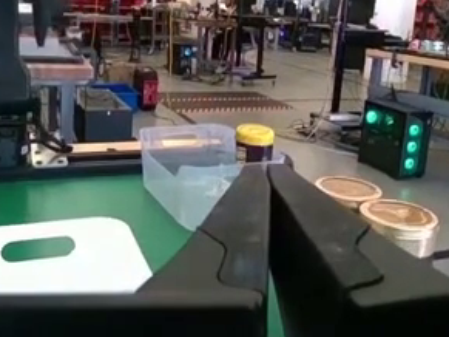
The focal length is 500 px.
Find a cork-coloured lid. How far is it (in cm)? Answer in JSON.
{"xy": [354, 192], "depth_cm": 43.8}
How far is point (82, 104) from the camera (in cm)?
253.7
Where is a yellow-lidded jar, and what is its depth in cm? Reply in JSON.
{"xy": [405, 223], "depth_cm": 37.7}
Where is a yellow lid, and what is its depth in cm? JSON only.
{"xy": [253, 133], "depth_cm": 62.1}
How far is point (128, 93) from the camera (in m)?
4.837
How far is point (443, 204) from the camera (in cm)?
297.3
